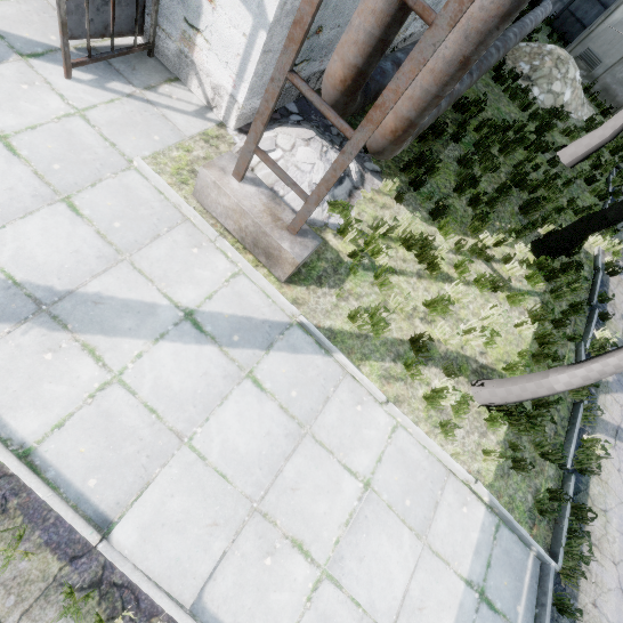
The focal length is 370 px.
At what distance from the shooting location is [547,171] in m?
10.6

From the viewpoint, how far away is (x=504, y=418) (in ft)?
18.6

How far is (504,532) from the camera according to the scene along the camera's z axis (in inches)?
207

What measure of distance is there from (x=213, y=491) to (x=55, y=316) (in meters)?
2.42

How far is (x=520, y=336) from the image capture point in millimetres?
7184

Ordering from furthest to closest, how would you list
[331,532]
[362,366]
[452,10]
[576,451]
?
[576,451]
[362,366]
[331,532]
[452,10]

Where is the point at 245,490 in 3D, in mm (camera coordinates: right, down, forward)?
(-700, 1884, 3938)

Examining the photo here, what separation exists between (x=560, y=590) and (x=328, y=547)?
372 centimetres

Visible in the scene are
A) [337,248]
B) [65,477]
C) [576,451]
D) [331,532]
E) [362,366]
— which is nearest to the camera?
[65,477]

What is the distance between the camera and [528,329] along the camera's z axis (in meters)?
6.99

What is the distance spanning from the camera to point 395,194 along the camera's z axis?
712cm

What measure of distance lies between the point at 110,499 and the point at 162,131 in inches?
186

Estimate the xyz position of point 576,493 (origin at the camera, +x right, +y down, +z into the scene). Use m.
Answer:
(4.32, 2.96, 6.21)

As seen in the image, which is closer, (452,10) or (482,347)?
(452,10)

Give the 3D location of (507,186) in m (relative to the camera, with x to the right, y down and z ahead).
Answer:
(4.73, -3.05, 8.86)

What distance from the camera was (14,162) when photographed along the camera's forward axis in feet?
13.3

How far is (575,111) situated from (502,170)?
27.4 feet

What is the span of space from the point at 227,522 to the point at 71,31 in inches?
259

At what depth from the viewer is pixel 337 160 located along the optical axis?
12.2 ft

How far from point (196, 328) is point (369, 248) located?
9.91ft

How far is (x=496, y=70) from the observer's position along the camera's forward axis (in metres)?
12.2

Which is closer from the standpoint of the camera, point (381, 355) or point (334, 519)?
point (334, 519)

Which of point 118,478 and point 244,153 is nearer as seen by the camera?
point 118,478
